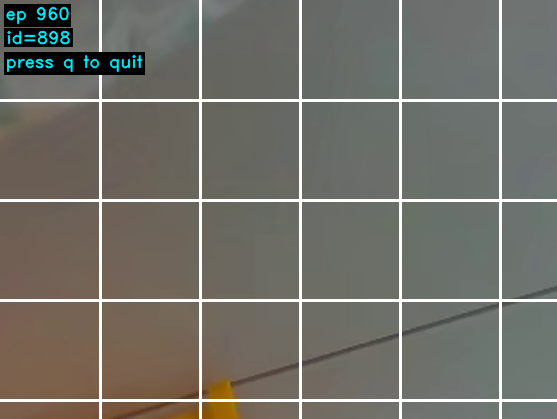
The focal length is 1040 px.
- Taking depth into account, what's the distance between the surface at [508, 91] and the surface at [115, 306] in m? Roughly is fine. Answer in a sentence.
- Measured point to point, the surface at [508, 91] and the surface at [115, 306] are 0.20 m apart.
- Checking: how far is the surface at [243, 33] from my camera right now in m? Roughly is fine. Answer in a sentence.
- The z-distance from the camera to the surface at [243, 33] is 0.41 m.
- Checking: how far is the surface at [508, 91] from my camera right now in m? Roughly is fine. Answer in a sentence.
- Judging by eye, the surface at [508, 91] is 0.45 m from the camera.
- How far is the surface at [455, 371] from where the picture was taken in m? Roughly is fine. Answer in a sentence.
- Seen from the camera, the surface at [455, 371] lies at a depth of 0.55 m.
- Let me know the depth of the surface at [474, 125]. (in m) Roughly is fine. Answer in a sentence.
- The distance between the camera and the surface at [474, 125] comes out to 0.46 m.
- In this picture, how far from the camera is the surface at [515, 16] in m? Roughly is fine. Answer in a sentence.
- From the lens, the surface at [515, 16] is about 0.43 m away.
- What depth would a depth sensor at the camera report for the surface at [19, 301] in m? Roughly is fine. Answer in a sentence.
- The surface at [19, 301] has a depth from the camera of 0.46 m.
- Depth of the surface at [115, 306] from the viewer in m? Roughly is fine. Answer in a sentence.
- Relative to the camera, the surface at [115, 306] sits at a depth of 0.48 m.
